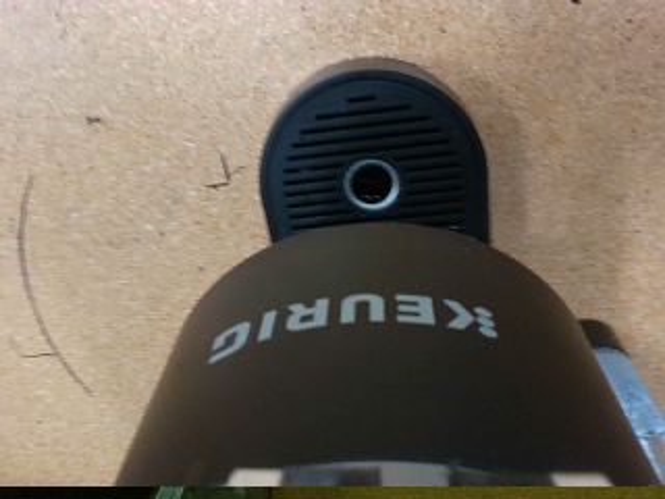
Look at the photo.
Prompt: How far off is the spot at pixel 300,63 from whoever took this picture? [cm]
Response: 33.2

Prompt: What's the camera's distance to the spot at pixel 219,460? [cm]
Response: 9.6

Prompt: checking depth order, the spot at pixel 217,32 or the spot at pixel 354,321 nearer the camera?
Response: spot at pixel 354,321

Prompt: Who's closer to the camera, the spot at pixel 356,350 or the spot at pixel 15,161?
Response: spot at pixel 356,350

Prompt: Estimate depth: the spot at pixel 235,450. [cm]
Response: 9.7

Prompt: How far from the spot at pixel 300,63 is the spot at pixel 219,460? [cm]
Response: 26.8

